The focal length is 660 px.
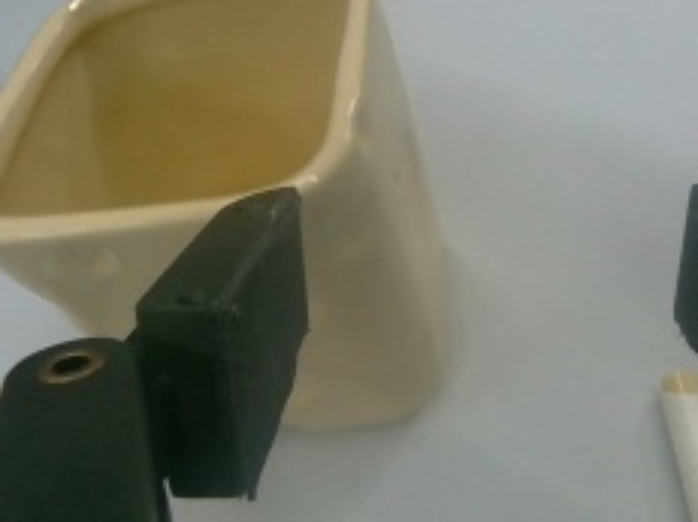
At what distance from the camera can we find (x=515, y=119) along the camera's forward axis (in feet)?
0.853

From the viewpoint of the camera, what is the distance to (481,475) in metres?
0.187

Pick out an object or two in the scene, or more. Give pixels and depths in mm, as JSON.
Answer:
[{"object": "cream square cup", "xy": [203, 161], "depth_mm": 205}]

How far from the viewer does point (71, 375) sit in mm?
73

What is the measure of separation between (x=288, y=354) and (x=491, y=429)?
119mm

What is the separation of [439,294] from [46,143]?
112 mm

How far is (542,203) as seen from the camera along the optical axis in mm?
233

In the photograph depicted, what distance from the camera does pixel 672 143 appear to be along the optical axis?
9.14 inches

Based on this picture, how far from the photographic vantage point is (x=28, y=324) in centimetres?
26.7

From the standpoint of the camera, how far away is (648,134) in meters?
0.238

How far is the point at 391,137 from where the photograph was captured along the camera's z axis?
14.8 centimetres

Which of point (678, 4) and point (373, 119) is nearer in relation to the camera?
point (373, 119)

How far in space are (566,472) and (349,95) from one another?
0.123 meters

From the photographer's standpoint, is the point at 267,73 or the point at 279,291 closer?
the point at 279,291

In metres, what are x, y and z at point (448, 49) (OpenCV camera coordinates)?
(0.046, -0.097, 0.294)

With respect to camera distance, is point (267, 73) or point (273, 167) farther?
point (273, 167)

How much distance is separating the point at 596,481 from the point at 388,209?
102 millimetres

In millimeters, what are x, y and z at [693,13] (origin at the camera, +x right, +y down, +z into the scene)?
(152, -110, 268)
